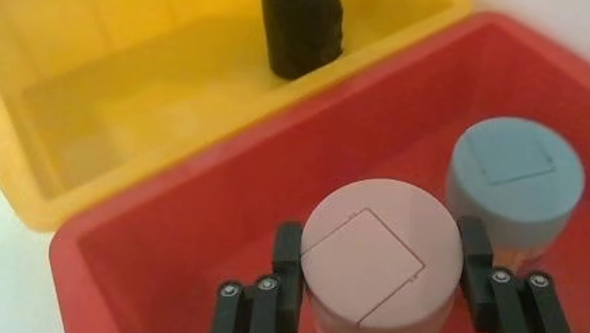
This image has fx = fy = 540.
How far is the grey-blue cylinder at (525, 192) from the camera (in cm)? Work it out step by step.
Actual span ≈ 5.0 cm
Edge pixels: (464, 134), (562, 228)
Apparent span = √((562 − 464)² + (228 − 134)²) = 136 px
Depth = focal length × actual span ÷ apparent span = 540 × 5.0 ÷ 136 = 19.9 cm
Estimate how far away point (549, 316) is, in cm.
13.9
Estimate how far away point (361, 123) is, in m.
0.268
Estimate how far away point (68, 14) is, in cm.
33.1
